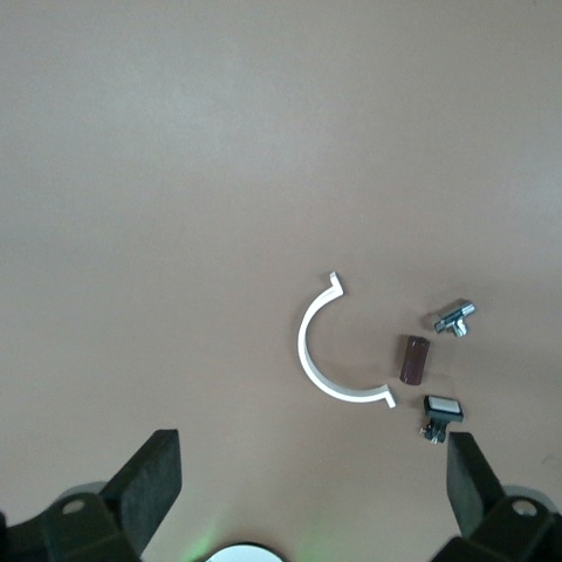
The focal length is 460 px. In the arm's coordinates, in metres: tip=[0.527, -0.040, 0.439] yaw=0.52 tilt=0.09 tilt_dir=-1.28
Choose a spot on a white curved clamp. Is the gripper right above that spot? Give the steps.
White curved clamp: pixel (334, 292)
Where the gripper would land: (341, 274)
Offset right in the image ≈ -0.009 m
Offset up in the image ≈ -0.020 m
Image right, in the arm's axes = (cos(yaw), sin(yaw)) = (cos(0.52), sin(0.52)) = (0.868, 0.497)
Image up, in the arm's axes = (-sin(yaw), cos(yaw)) = (-0.497, 0.868)
Move = offset right * image right + offset up * image up = -0.009 * (0.868, 0.497) + (-0.020) * (-0.497, 0.868) = (0.002, -0.022) m
Target = tip + move = (0.527, -0.040) + (0.002, -0.022) = (0.529, -0.062) m
Distance to move = sqrt(0.002^2 + (-0.022)^2) = 0.022 m
Lined up (within 0.02 m)? 0.022 >= 0.02, so no
